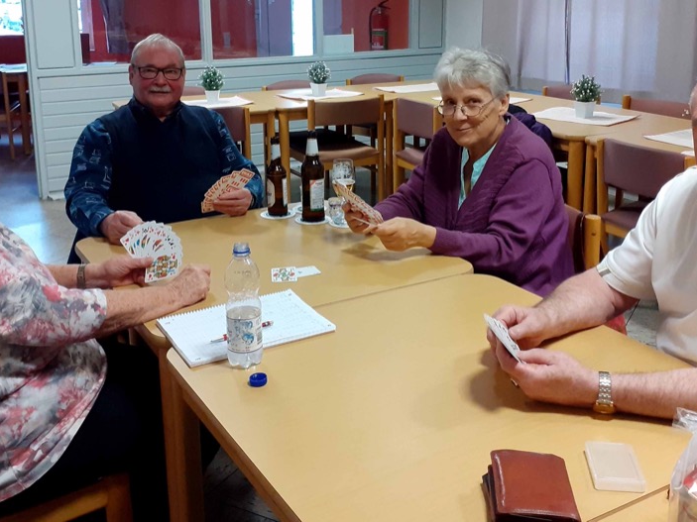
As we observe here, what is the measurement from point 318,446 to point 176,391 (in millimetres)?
525

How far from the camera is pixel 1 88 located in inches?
296

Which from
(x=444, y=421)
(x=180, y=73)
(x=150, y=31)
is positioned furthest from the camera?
(x=150, y=31)

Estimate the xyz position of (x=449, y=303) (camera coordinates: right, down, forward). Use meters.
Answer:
(0.23, 0.10, 1.81)

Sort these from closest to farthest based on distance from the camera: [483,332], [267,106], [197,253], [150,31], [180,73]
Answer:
[483,332] → [197,253] → [180,73] → [267,106] → [150,31]

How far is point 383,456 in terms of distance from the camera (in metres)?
1.19

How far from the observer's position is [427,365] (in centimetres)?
149

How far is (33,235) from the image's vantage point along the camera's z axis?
16.2 feet

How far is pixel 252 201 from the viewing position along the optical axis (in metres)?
2.68

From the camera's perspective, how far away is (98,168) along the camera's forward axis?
2.61 metres

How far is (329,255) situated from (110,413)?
746 millimetres

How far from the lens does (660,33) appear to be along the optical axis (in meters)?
5.26

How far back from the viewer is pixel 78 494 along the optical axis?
1.61 m

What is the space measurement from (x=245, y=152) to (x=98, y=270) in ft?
8.95

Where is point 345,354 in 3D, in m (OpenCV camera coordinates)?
(-0.01, 0.18, 1.54)

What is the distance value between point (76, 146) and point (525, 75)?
4.68 m

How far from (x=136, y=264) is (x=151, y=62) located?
1003 millimetres

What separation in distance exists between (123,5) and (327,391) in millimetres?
5674

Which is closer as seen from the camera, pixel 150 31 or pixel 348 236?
pixel 348 236

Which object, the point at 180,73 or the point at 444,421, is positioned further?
the point at 180,73

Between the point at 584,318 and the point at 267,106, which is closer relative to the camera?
the point at 584,318

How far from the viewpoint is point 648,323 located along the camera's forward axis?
11.6ft

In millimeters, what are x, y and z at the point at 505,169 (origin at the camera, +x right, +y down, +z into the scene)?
(441, -257, 2216)
